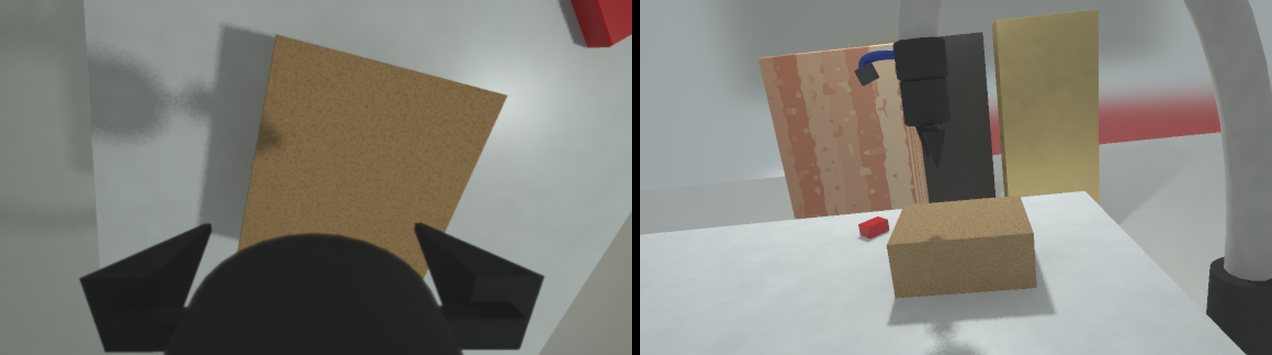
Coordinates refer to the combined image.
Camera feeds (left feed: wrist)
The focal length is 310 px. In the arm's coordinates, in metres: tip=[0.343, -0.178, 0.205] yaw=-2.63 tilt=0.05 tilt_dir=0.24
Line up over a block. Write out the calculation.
Block: pixel (603, 21)
Going straight down, the gripper lands at: (320, 156)
Offset right in the image ≈ 0.227 m
Offset up in the image ≈ 0.100 m
Image right, in the arm's axes = (cos(yaw), sin(yaw)) = (cos(-2.63), sin(-2.63)) = (-0.872, -0.490)
Image up, in the arm's axes = (-sin(yaw), cos(yaw)) = (0.490, -0.872)
Move = offset right · image right + offset up · image up = 0.227 · (-0.872, -0.490) + 0.100 · (0.490, -0.872) = (-0.149, -0.198) m
Target = tip + move = (0.343, -0.178) + (-0.149, -0.198) = (0.194, -0.376) m
Distance to move = √((-0.149)² + (-0.198)²) = 0.248 m
Lined up before moving (within 0.02 m)? 0.248 ≥ 0.02, so no
